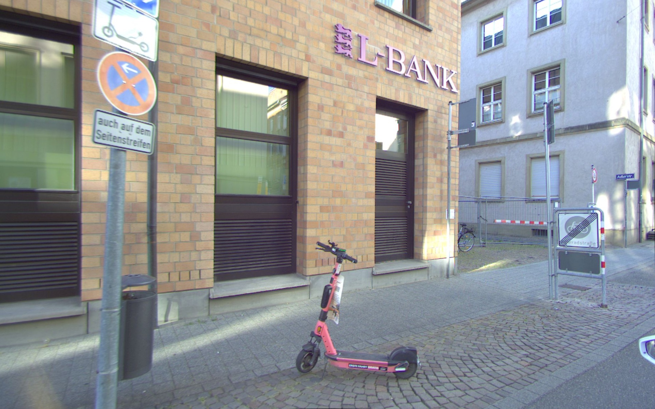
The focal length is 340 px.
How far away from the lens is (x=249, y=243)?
5.37m

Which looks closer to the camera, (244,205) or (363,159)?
(244,205)

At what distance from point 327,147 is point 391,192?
2176mm

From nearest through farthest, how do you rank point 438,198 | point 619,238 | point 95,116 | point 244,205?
point 95,116, point 244,205, point 438,198, point 619,238

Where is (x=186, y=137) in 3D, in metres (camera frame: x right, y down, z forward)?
(-1.90, -0.88, 4.46)

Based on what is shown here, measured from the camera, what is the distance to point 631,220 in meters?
15.9

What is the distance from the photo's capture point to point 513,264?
925 centimetres

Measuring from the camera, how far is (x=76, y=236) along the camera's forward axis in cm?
391

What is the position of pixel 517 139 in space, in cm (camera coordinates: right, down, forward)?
(987, -344, 1770)

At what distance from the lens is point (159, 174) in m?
4.30

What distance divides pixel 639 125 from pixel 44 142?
75.0 ft

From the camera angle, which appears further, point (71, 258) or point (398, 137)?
point (398, 137)

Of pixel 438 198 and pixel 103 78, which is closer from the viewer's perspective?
pixel 103 78

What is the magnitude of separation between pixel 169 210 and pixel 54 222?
4.27 ft

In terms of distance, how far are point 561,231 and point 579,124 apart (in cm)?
1250

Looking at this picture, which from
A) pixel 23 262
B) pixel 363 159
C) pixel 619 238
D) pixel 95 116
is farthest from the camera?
pixel 619 238

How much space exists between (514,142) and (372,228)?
14622 millimetres

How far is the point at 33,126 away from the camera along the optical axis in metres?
4.18

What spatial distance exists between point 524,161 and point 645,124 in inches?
262

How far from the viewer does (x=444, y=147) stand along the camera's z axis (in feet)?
24.7

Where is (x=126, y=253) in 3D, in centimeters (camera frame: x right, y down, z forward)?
(-252, 55, 415)

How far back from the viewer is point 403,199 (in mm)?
7322

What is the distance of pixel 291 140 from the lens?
5734mm
